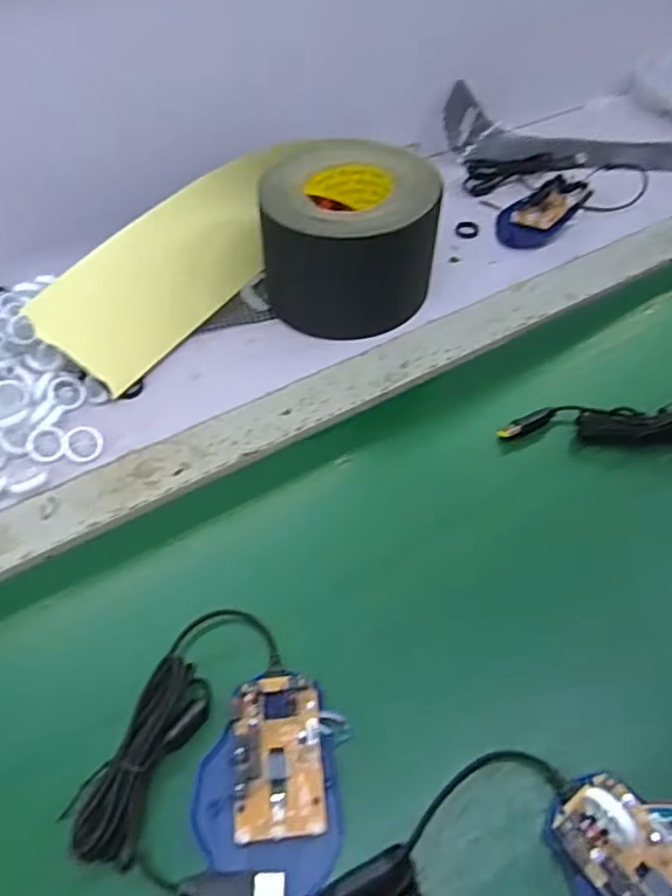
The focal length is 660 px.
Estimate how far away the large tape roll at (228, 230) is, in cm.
54.8
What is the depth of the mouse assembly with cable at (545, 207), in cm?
70.4
